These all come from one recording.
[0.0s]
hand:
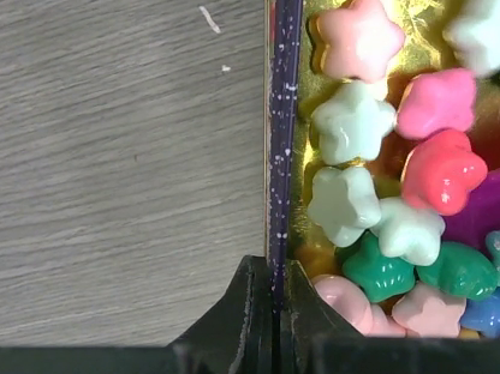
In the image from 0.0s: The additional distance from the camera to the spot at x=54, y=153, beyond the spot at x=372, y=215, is 4.6 cm.
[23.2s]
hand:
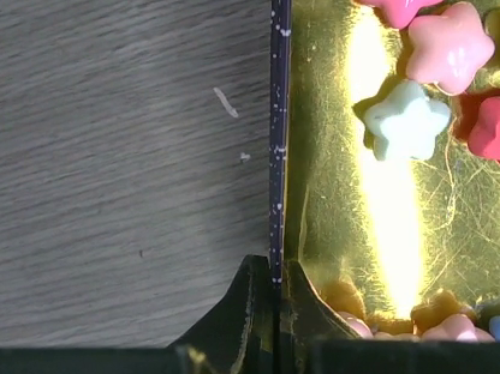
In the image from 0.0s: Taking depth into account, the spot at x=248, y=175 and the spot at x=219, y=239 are 2.9 cm apart.
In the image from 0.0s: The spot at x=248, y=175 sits 18.5 cm from the camera.
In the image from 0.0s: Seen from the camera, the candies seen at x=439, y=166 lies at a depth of 14.0 cm.
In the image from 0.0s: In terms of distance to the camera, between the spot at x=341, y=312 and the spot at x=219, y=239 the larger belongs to the spot at x=219, y=239.
